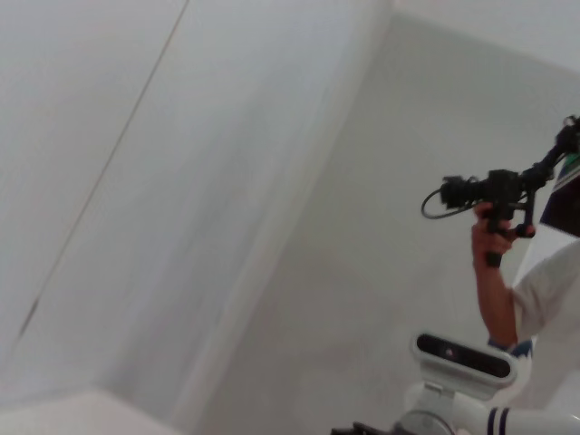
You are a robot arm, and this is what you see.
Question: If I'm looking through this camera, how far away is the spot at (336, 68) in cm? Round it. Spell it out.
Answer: one hundred forty-three centimetres

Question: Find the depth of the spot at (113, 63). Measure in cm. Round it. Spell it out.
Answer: fifty-nine centimetres

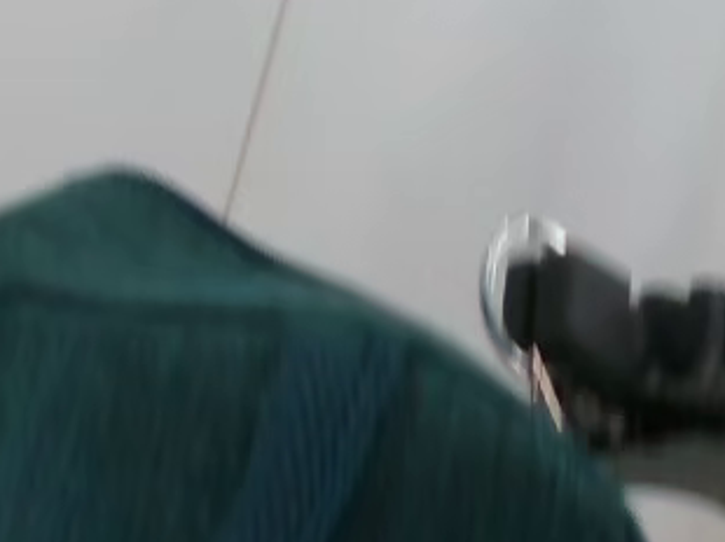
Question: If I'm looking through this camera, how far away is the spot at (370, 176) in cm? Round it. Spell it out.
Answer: seventy-nine centimetres

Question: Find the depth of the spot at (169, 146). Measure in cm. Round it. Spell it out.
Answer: sixty-four centimetres

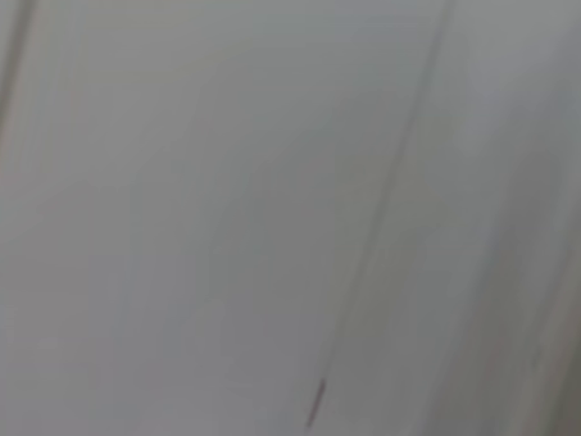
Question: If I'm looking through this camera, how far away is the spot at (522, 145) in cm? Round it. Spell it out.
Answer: ninety-one centimetres

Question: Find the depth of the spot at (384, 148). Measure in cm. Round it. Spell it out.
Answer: sixty-three centimetres

